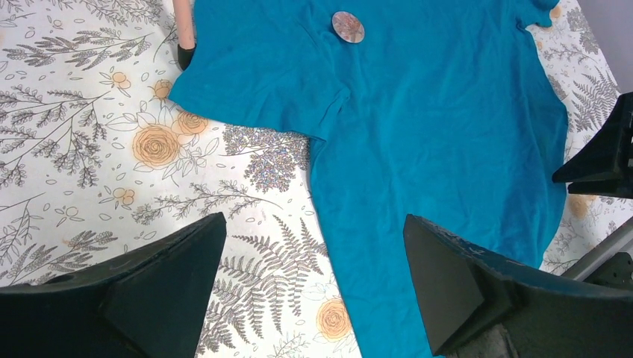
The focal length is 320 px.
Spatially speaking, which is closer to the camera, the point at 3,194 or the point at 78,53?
the point at 3,194

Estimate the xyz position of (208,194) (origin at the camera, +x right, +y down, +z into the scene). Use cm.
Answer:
(-10.2, 1.1, 29.9)

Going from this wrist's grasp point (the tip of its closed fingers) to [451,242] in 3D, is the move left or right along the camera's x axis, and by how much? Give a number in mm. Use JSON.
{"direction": "right", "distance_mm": 46}

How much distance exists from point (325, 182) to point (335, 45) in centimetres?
16.4

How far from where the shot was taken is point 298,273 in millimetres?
314

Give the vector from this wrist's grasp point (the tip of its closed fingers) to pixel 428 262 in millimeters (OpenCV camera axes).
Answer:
(43, 10, -33)

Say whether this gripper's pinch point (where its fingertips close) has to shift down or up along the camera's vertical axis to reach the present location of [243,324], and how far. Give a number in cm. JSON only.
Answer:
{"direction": "down", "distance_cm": 11.0}

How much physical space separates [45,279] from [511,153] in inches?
20.73

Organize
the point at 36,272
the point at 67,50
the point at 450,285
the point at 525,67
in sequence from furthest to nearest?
the point at 525,67 → the point at 67,50 → the point at 36,272 → the point at 450,285

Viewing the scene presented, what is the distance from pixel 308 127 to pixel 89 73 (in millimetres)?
206

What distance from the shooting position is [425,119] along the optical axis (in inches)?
15.65

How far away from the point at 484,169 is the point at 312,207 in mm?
241

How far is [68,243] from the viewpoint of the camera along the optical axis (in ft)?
0.842

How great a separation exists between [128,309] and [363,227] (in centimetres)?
28.4

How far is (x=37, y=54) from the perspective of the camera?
27.4 centimetres

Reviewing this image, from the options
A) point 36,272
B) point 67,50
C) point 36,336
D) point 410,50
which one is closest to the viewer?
point 36,336

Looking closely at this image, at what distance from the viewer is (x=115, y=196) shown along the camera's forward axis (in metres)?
0.274

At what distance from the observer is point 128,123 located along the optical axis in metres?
0.288

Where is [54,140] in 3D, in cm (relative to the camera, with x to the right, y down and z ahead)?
(-22.1, -3.5, 26.6)

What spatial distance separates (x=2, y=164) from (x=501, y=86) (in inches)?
22.11

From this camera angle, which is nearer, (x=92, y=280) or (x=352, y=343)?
(x=92, y=280)

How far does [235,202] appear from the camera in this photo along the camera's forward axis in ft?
1.005

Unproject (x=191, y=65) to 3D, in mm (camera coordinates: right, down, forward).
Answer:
(-118, -110, 298)

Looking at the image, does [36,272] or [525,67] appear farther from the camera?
[525,67]

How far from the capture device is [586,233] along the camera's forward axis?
0.462 m

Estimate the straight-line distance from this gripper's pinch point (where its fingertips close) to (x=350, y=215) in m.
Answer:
0.195

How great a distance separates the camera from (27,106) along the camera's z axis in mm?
265
